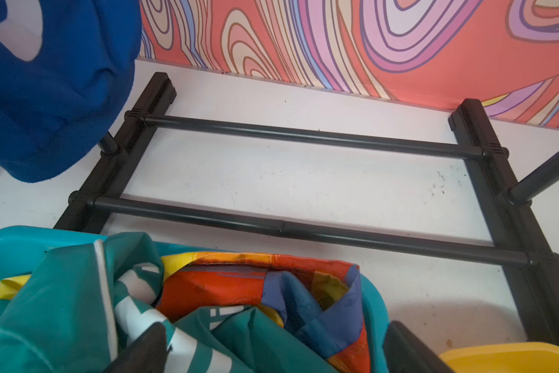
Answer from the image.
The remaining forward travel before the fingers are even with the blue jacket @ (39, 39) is 17.5 centimetres.
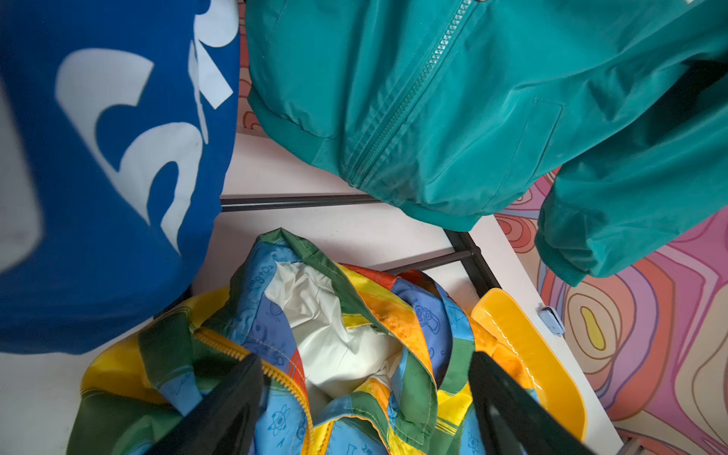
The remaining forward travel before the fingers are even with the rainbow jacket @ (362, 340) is 12.9 centimetres.
